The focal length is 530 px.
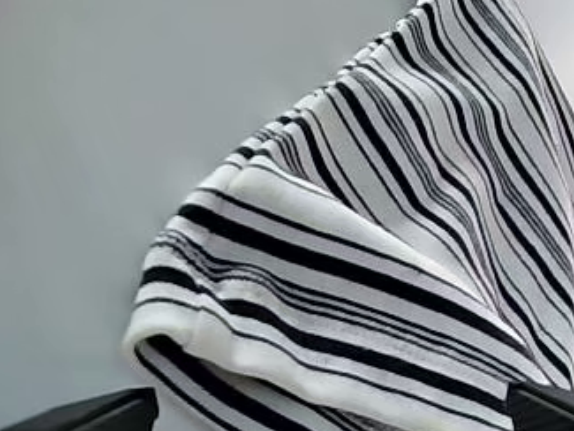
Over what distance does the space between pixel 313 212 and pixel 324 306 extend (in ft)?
0.076

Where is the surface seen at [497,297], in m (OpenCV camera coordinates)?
(0.075, 0.028, 0.183)

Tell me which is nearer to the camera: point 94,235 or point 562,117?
point 94,235

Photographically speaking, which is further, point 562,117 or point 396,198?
point 562,117

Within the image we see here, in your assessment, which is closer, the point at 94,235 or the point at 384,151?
the point at 94,235

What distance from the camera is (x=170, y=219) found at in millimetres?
127

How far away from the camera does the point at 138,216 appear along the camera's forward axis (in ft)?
0.405

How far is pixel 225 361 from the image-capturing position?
114 mm

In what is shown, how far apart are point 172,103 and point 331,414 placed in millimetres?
83

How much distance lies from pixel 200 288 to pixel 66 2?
69 mm

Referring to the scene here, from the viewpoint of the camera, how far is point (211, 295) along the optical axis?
4.71 inches

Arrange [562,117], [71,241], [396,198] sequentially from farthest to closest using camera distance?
[562,117] > [396,198] > [71,241]

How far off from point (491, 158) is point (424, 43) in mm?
47

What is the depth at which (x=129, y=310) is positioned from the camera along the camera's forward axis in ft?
0.375

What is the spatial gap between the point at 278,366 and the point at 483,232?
103 mm

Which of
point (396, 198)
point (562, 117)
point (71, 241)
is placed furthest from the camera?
point (562, 117)

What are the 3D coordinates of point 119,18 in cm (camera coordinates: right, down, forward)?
(-3.8, -4.3, 14.2)

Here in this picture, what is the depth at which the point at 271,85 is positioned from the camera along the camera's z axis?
0.161m

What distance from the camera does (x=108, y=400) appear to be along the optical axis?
83 millimetres

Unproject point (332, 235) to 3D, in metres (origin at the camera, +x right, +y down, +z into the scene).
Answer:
(0.011, 0.005, 0.134)

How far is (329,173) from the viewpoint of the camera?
155 mm

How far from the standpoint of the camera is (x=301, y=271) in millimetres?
130

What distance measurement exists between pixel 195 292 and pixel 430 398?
0.063 meters
